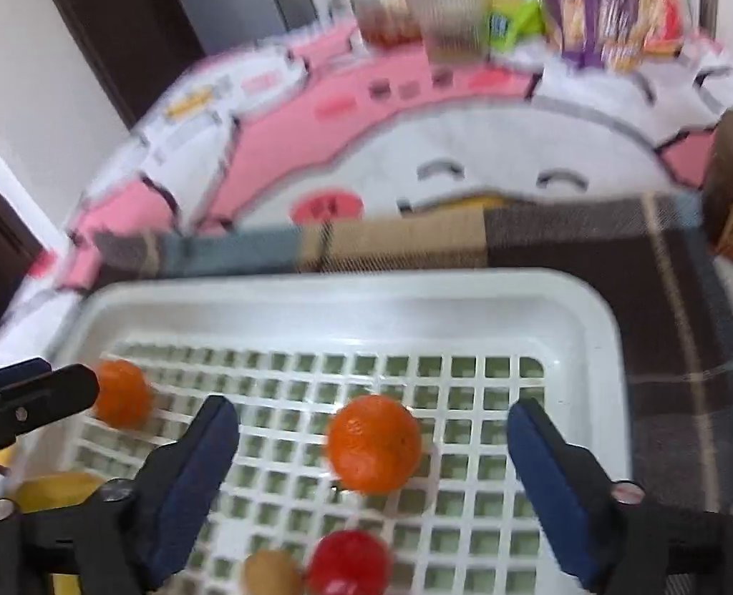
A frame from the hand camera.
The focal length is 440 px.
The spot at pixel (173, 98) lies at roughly 604 mm from the camera.
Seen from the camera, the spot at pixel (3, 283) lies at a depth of 1460 mm.
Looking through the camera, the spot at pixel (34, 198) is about 1261 mm away.
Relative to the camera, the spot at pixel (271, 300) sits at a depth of 223 mm.
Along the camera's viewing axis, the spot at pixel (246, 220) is 336 mm out.
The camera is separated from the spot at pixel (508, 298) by 189 mm.
